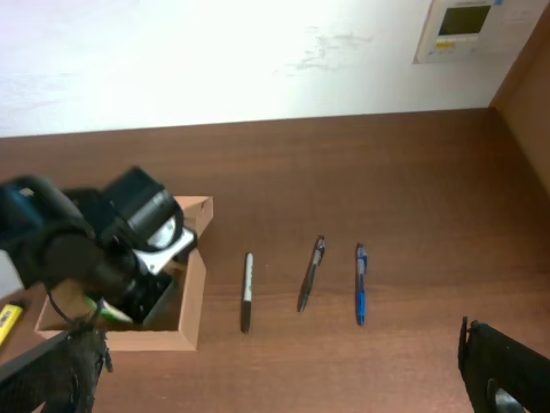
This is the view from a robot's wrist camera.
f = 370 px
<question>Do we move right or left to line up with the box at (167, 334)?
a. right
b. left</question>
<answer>b.</answer>
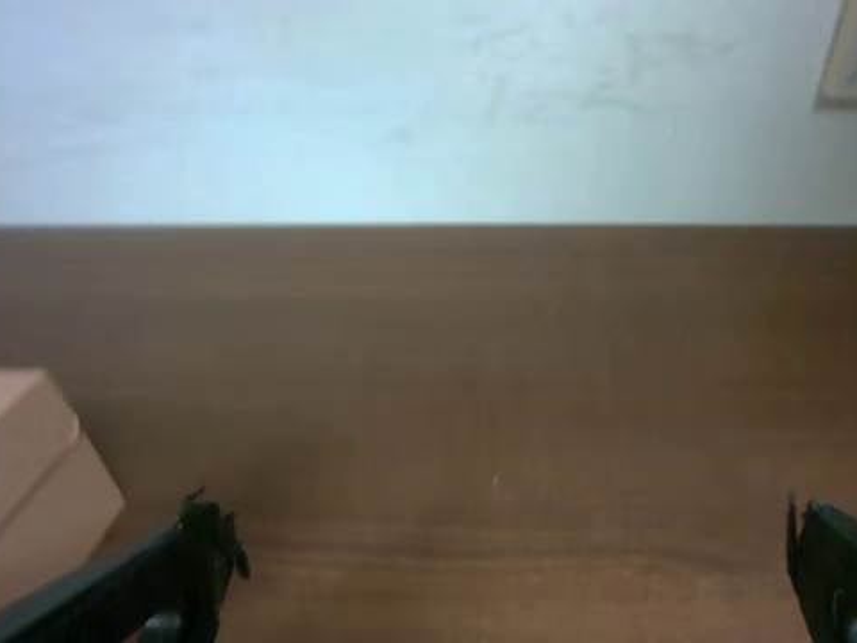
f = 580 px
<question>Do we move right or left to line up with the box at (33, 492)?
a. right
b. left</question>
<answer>b.</answer>
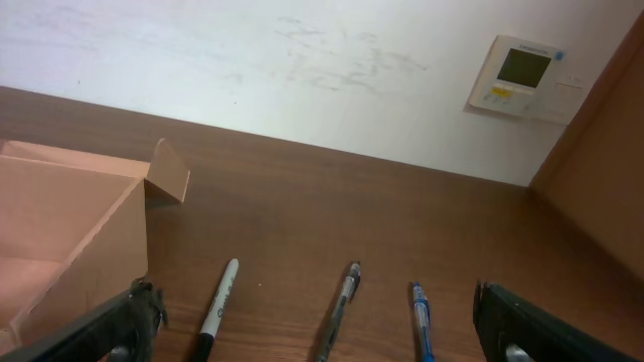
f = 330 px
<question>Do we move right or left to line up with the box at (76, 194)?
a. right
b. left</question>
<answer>b.</answer>
